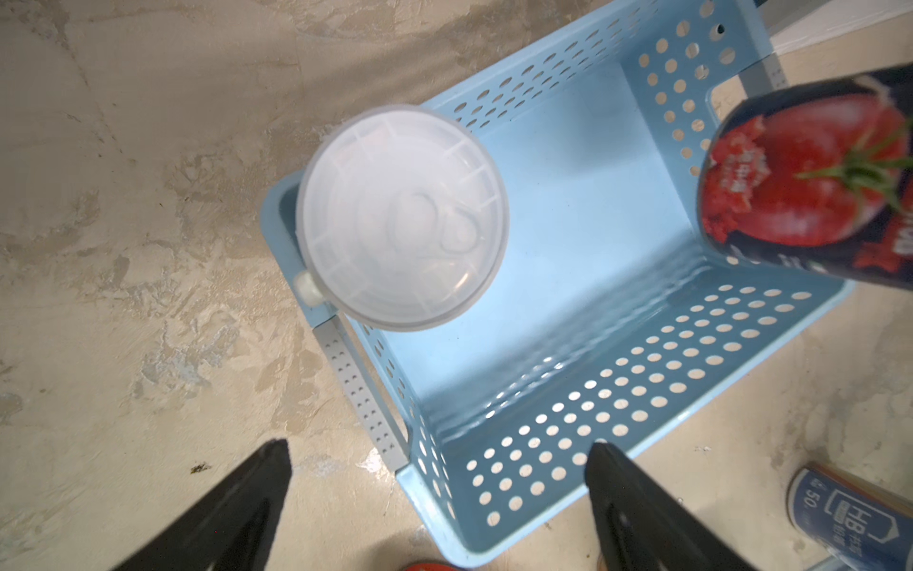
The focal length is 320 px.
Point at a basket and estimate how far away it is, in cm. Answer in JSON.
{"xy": [616, 326], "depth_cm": 26.3}
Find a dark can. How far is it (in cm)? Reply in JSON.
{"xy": [806, 175], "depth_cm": 12.9}
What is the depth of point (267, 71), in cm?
22.4
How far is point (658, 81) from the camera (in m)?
0.245
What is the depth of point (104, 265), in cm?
21.2
